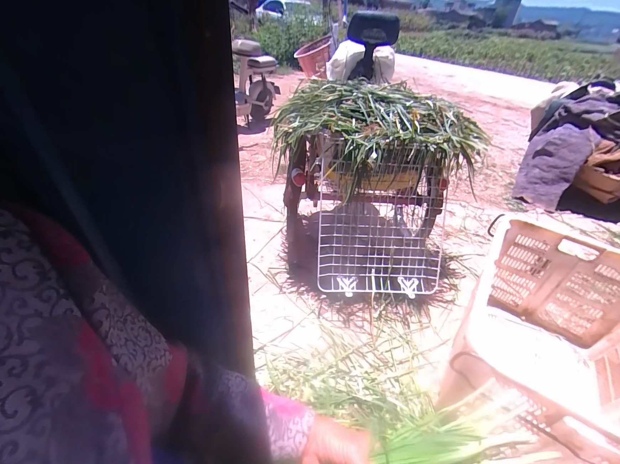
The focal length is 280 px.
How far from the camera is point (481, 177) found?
2400 millimetres

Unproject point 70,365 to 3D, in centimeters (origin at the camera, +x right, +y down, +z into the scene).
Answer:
(-14.4, 8.1, 17.0)

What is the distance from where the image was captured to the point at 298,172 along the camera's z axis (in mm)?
991

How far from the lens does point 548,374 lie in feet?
2.99

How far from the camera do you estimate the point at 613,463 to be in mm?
505

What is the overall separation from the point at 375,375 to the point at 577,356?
74.5 cm

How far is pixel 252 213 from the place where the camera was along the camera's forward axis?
1.52 metres

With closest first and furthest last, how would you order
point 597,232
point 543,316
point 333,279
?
1. point 333,279
2. point 543,316
3. point 597,232

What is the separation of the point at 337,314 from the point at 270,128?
1.99 m

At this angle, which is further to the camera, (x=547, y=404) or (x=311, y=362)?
(x=311, y=362)

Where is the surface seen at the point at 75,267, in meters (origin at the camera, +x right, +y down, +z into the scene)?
(-0.155, 0.024, 0.188)

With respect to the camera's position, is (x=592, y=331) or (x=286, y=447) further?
(x=592, y=331)

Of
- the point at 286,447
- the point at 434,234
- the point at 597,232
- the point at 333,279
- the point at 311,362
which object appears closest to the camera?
the point at 286,447

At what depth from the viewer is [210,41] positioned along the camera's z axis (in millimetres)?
191

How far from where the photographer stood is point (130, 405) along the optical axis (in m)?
0.20

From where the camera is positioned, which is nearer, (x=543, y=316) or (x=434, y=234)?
(x=543, y=316)

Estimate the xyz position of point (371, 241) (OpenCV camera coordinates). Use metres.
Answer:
(0.215, 0.034, 0.991)

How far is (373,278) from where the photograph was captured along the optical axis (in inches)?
40.35

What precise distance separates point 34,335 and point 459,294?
132.4 centimetres

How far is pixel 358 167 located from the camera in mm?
894

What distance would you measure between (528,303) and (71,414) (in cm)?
138.6

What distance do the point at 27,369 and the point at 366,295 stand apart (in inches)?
40.86

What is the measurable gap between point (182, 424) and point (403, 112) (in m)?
0.99
